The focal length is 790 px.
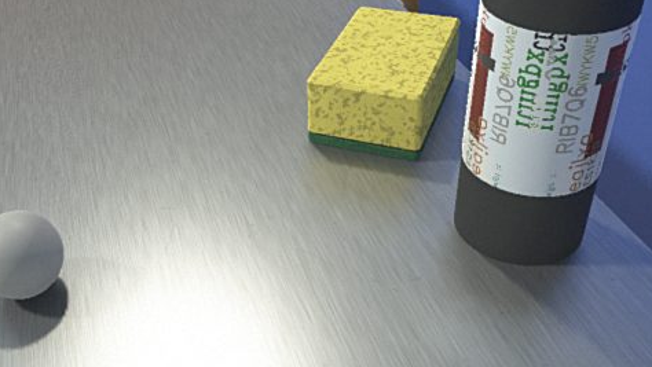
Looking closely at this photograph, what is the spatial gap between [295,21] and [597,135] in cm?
29.3

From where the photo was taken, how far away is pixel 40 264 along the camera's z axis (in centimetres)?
33.1

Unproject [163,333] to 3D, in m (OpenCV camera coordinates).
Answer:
(-0.070, 0.064, 0.334)

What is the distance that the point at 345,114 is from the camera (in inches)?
16.93

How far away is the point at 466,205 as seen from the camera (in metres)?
0.371

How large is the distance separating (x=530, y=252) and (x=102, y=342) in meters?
0.193

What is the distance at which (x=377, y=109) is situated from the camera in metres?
0.421

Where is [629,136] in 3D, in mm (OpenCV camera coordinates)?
(261, -40, 713)

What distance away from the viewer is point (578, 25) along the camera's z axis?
29.7cm

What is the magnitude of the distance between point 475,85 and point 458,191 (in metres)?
0.060

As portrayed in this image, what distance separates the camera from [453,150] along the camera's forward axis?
0.443m

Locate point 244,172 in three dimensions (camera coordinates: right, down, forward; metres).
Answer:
(-0.045, -0.006, 0.427)

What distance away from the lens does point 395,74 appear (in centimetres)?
42.8

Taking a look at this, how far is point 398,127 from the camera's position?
0.424 m

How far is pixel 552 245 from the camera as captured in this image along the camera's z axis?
363 mm
